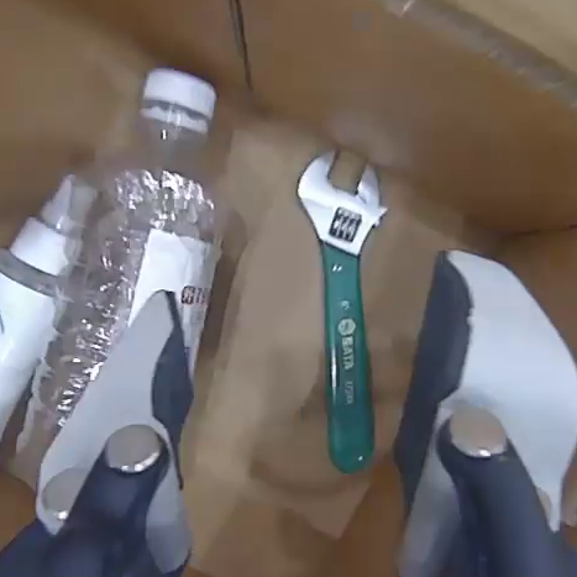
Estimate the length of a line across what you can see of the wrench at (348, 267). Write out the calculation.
True span ≈ 15.0 cm
Edge pixels: (335, 151), (372, 460)
Apparent span = √((372 − 335)² + (460 − 151)²) = 311 px
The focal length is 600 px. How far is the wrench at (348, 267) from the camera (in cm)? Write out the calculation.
Distance = focal length × true span / apparent span = 600 × 15.0 / 311 = 28.9 cm
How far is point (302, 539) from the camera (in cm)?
29.7
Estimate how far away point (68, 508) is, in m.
0.084
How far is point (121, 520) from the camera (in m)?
0.079
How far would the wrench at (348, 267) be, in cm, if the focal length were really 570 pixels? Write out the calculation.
Distance = focal length × true span / apparent span = 570 × 15.0 / 311 = 27.5 cm
